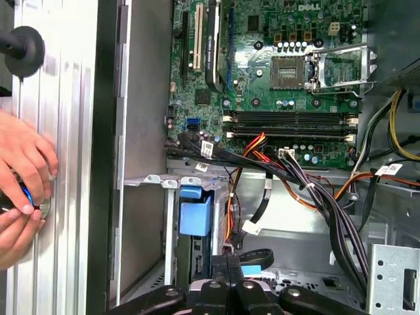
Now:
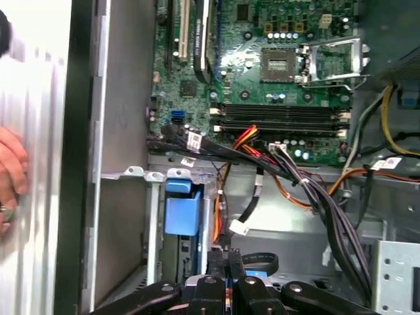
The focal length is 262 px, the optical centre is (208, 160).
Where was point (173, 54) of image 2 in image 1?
[188, 65]
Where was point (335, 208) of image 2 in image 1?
[338, 211]
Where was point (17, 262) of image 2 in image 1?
[53, 254]
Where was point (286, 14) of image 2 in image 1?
[295, 23]
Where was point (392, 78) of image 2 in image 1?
[400, 84]
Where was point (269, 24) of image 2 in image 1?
[279, 34]
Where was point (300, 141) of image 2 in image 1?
[309, 146]
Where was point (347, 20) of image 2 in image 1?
[355, 27]
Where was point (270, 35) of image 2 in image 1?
[279, 44]
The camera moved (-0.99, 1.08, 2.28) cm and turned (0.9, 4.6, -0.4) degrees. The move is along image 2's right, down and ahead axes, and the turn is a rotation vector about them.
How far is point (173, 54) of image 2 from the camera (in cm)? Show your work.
Match in image 1: (188, 65)
Lens distortion: small
Corrected for the turn = (188, 65) rotated by (-0.9, -4.6, 0.4) degrees = (167, 69)
Parallax in y = 69 - 54 = 15 px
Pixels from centre = 69 - 160 = -91 px
Depth = (focal length * move down - pixels from centre * move ahead) / parallax = (262 * 1.08 - (-91) * 2.28) / 15 = (282.96 - (-207.48)) / 15 = 490.44 / 15 = 32.7 cm
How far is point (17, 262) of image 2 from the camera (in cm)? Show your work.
Match in image 1: (53, 254)
Lens distortion: small
Corrected for the turn = (53, 254) rotated by (-0.9, -4.6, 0.4) degrees = (21, 263)
Parallax in x = 21 - 17 = 4 px, too small to triangulate
Depth by eye: about 37.8 cm
